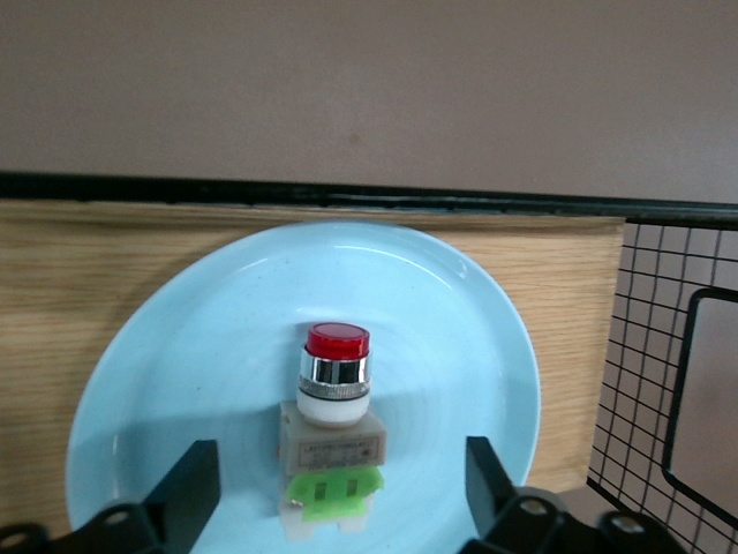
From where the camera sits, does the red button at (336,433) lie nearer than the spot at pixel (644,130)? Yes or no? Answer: yes
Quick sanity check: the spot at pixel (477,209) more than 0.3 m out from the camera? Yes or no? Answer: no
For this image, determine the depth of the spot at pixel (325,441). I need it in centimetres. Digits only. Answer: 16.0
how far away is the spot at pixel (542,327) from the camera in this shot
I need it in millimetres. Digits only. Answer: 228
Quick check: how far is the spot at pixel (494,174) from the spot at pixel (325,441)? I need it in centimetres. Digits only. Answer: 29.1
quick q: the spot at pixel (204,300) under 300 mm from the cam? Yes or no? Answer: yes
